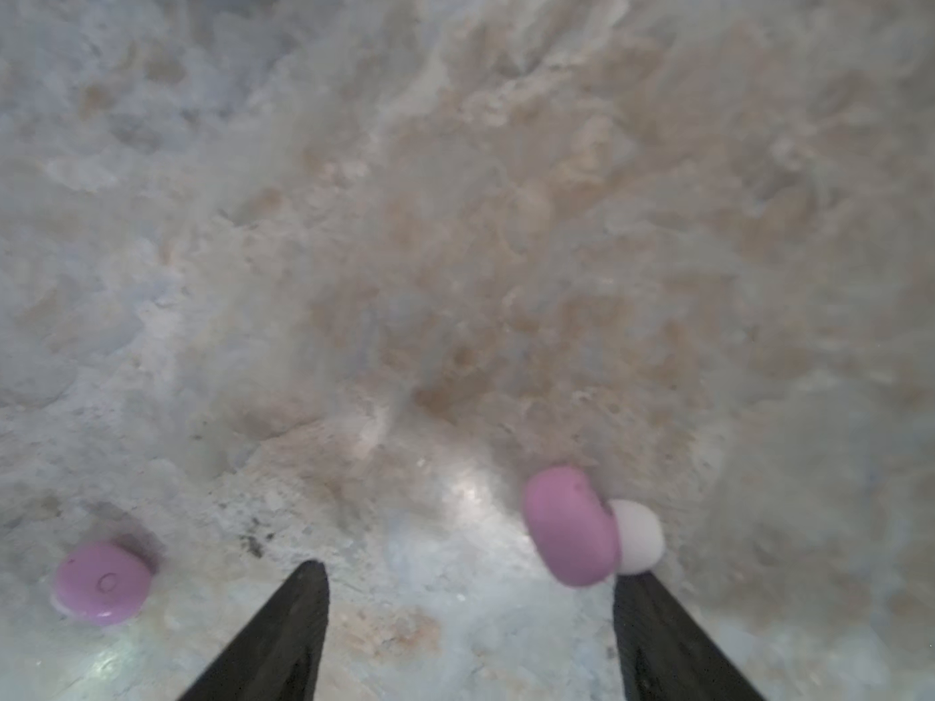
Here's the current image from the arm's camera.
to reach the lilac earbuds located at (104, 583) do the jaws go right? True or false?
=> false
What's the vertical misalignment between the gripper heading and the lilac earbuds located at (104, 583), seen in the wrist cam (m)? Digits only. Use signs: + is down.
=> +0.017
